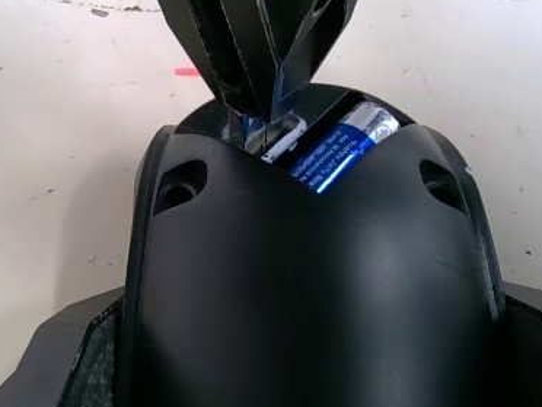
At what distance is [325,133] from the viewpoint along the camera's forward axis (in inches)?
3.99

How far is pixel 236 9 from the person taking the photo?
7.5 centimetres

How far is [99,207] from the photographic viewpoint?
0.390 feet

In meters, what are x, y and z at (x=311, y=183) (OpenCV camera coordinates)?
(0.007, -0.003, 0.096)

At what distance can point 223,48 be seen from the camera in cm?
8.8

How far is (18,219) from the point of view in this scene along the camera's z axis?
0.117m

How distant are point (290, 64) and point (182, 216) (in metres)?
0.029

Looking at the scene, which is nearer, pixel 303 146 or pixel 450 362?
pixel 450 362

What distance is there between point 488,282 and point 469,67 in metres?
0.083

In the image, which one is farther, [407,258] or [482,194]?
[482,194]

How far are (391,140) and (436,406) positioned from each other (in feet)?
0.150

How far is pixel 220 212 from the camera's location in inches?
3.39

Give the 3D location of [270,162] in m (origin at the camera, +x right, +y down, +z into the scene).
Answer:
(0.000, -0.007, 0.098)

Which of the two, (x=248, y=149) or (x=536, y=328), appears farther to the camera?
(x=248, y=149)

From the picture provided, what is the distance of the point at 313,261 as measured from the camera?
0.081 m

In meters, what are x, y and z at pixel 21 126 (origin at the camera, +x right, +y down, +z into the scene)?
(-0.058, -0.018, 0.131)

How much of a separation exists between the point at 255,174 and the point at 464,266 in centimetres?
3.6

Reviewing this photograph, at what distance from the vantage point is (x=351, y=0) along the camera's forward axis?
9.3cm

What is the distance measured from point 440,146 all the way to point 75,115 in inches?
3.23

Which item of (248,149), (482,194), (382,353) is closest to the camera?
(382,353)

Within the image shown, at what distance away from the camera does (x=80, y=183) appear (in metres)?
0.123

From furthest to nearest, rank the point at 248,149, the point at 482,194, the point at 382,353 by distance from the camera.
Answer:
the point at 482,194, the point at 248,149, the point at 382,353

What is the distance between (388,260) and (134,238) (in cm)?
3.9
